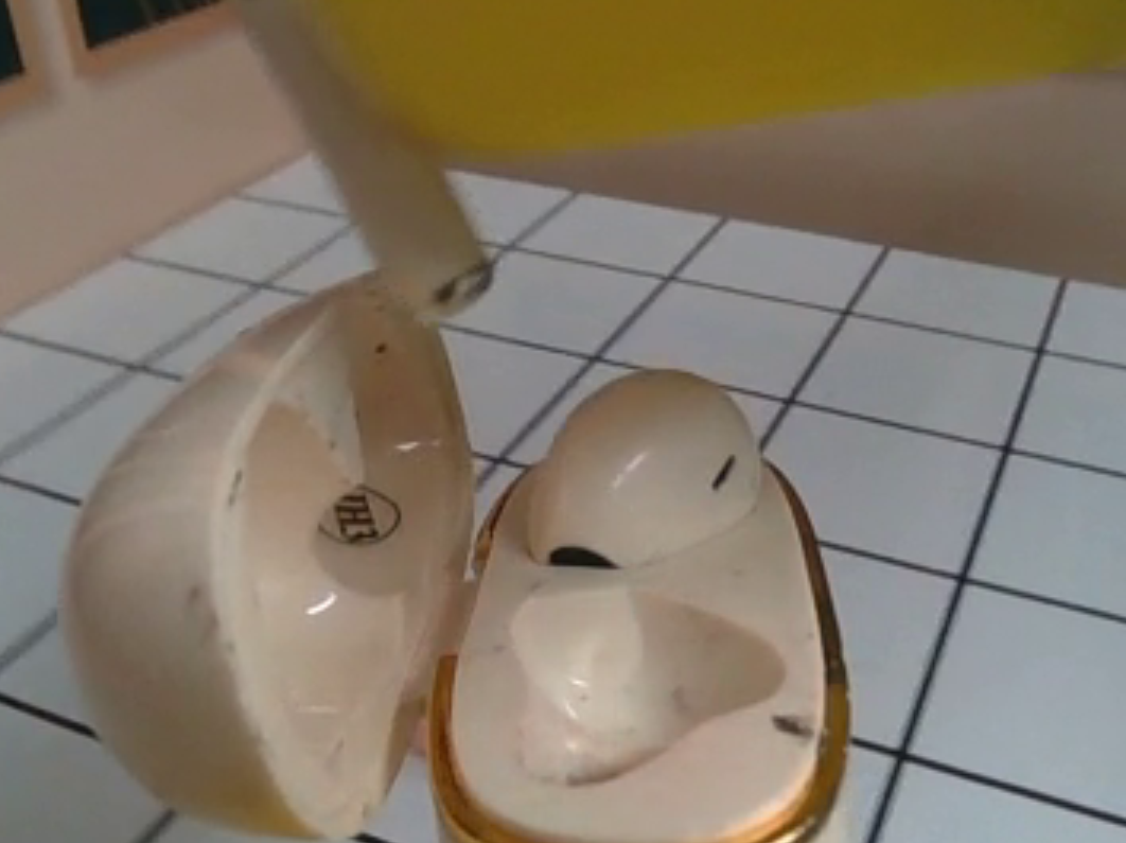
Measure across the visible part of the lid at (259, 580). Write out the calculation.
Physical span: about 3.8 cm
Edge pixels: (184, 808), (360, 280)
Apparent span = sqrt((360 - 184)^2 + (808 - 280)^2) = 557 px
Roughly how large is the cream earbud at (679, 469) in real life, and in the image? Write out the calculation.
Physical span: about 1.6 cm
Edge pixels: (535, 469), (758, 469)
Apparent span = 758 - 535 = 223 px
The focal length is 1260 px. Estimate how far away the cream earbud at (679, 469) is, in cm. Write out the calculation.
Depth = focal length * physical span / apparent span = 1260 * 1.6 / 223 = 9.0 cm
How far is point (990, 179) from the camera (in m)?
0.75
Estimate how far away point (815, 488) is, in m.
0.53
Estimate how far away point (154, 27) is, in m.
0.70
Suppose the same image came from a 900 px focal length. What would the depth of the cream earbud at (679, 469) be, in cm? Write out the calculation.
Depth = focal length * physical span / apparent span = 900 * 1.6 / 223 = 6.5 cm
